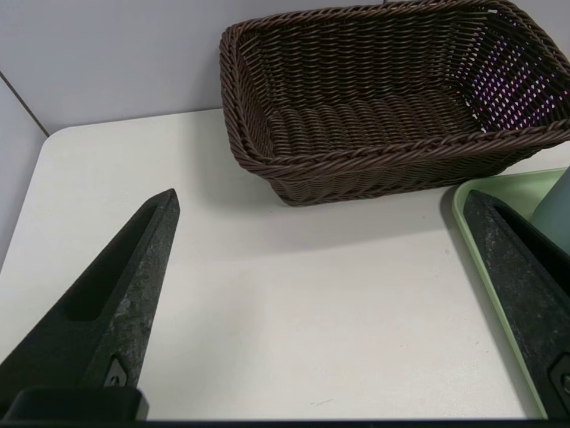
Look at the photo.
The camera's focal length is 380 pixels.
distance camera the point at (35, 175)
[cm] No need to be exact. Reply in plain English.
Estimated at 42 centimetres.
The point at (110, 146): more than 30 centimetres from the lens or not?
yes
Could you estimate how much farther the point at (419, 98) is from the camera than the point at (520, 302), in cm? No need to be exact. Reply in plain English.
I'd say 35 centimetres.
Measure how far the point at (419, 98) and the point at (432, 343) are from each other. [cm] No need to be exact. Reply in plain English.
Looks like 28 centimetres.
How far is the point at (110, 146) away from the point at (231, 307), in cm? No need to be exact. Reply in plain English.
Estimated: 25 centimetres.
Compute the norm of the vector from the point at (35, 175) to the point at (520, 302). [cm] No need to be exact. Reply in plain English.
approx 47 centimetres
